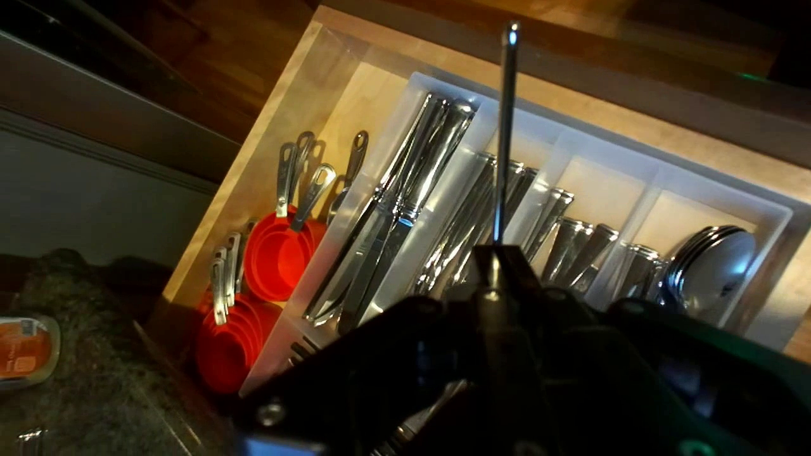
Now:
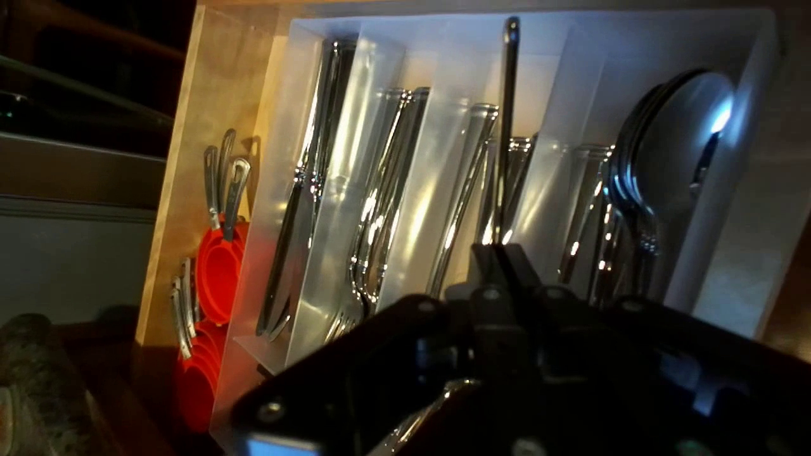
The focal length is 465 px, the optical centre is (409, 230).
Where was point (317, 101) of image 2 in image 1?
[413, 138]
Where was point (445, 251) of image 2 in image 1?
hidden
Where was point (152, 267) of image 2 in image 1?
[201, 233]
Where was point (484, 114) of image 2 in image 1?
[557, 196]
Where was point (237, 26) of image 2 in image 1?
[338, 46]
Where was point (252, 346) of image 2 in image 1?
[303, 327]
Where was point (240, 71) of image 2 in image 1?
[327, 83]
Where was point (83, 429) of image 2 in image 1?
[166, 372]
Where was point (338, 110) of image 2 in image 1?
[433, 153]
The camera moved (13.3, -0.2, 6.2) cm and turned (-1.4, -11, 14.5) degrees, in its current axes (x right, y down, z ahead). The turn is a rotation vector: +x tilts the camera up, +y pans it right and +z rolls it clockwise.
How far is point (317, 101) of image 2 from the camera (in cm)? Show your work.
Same point in image 1: (413, 138)
Lens distortion: small
With the camera's turn undone = (413, 138) rotated by (1.4, 11, -14.5) degrees = (477, 115)
Parallax in x = 477 - 317 = 160 px
Pixels from centre = 477 - 409 = 68 px
Depth = (focal length * move right - pixels from centre * move ahead) / parallax = (465 * 13.3 - 68 * 6.2) / 160 = (6184.5 - 421.6) / 160 = 5762.9 / 160 = 36.0 cm
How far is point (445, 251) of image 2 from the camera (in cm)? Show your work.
Same point in image 1: hidden, so can't triangulate
Depth by eye ≈ 28.4 cm
